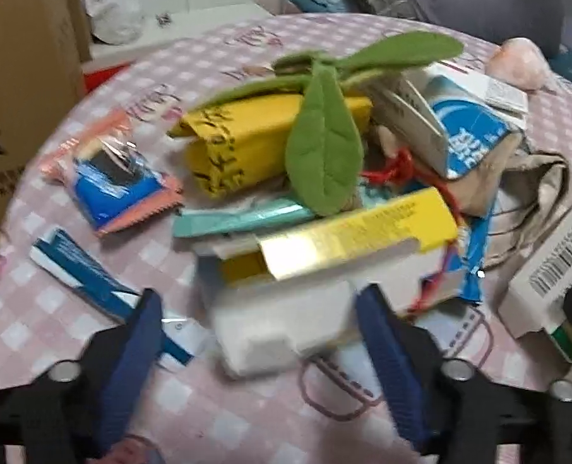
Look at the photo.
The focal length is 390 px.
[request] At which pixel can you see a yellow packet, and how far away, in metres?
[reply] 250,140, 0.164 m
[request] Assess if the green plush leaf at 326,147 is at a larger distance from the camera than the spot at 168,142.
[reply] No.
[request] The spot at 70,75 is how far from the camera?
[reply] 0.703 m.
